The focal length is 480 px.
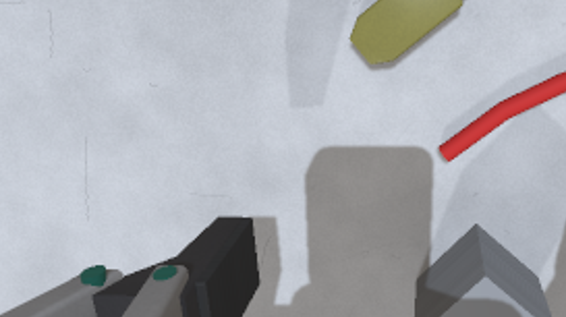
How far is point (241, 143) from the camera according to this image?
16.5 cm

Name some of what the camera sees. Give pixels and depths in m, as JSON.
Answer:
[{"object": "block", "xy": [482, 313], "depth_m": 0.130}, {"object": "plug", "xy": [419, 3], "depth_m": 0.125}]

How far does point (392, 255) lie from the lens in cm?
16.5

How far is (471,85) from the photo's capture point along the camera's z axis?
0.447 ft

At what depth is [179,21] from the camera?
157 mm

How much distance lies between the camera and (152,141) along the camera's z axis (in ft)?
0.571

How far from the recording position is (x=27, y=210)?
19.7 cm

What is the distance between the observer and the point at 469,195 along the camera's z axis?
14.9cm
